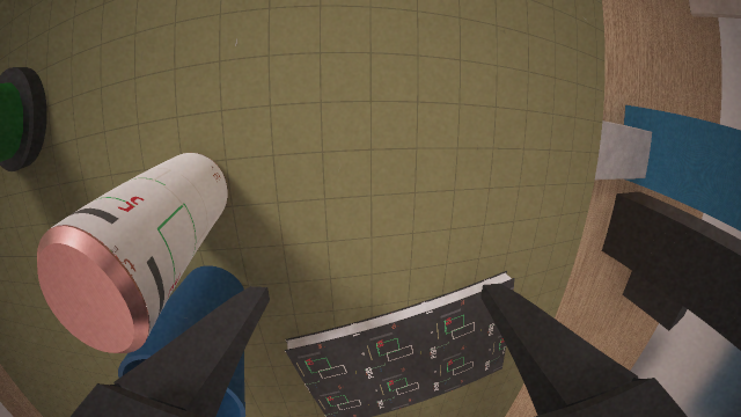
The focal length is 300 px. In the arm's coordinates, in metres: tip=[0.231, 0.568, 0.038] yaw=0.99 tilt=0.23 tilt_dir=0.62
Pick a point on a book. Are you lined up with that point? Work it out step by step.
Book: at (402, 353)
Going straight down, the gripper lands at: (343, 208)
Gap right in the picture ≈ 0.045 m
Gap up in the picture ≈ -0.147 m
Picture right, in the arm's axes = (cos(yaw), sin(yaw)) = (cos(0.99), sin(0.99)) = (0.549, 0.836)
Picture up, in the arm's axes = (-sin(yaw), cos(yaw)) = (-0.836, 0.549)
Move = gap right · picture right + gap up · picture up = 0.045 · (0.549, 0.836) + (-0.147) · (-0.836, 0.549) = (0.148, -0.043) m
Target = tip + move = (0.231, 0.568) + (0.148, -0.043) = (0.379, 0.525) m
Length of the move = √(0.148² + (-0.043)²) = 0.154 m
Lined up (within 0.02 m)? 0.154 ≥ 0.02, so no
